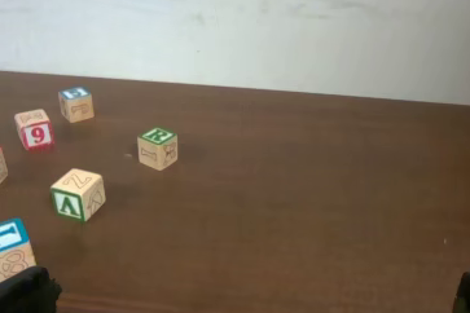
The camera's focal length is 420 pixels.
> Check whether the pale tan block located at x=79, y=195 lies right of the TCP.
no
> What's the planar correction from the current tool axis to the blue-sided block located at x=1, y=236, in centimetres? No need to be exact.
18 cm to the left, then 11 cm down
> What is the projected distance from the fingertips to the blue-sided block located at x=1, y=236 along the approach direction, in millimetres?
roughly 165 mm
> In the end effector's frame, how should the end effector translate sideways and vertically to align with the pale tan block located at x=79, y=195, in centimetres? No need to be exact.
14 cm to the left, then 11 cm down
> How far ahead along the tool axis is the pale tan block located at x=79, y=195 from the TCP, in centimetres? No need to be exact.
roughly 22 cm
